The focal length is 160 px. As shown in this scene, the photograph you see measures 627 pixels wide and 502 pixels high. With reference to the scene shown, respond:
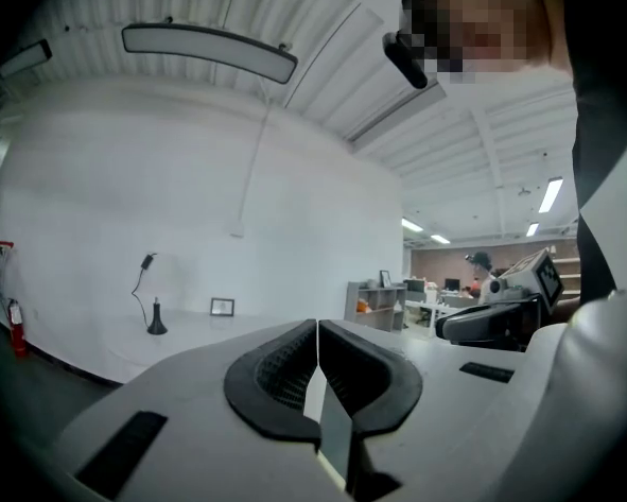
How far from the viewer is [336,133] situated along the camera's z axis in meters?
1.557

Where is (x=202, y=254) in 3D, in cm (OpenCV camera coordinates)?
(-72.1, 2.7, 91.7)

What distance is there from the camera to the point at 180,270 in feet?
2.766

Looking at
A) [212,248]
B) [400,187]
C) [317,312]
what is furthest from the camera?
[400,187]

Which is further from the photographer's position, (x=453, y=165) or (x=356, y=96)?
(x=453, y=165)

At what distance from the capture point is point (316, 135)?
1409 millimetres

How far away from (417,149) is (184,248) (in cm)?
253.6

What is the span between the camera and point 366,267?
5.354 feet

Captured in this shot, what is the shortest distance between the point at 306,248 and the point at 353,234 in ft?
1.832

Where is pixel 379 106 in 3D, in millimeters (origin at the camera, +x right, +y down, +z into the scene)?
(625, -1353, 1118)

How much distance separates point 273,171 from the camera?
3.862ft

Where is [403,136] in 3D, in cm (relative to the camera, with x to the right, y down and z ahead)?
(101.7, -127.6, 140.9)

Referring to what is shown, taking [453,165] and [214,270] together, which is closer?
[214,270]

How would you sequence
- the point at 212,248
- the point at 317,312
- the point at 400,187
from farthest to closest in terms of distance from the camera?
the point at 400,187 > the point at 317,312 > the point at 212,248

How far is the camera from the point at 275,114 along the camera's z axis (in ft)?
3.890

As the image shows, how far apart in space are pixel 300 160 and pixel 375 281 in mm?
1380

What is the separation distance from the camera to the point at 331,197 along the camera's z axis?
57.11 inches

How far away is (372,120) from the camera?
1308 mm

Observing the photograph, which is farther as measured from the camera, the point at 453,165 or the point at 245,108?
the point at 453,165

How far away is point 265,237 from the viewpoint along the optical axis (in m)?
1.136

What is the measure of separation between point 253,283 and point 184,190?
80.1cm

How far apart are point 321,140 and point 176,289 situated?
1.794m

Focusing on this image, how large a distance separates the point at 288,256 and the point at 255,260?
0.251 m
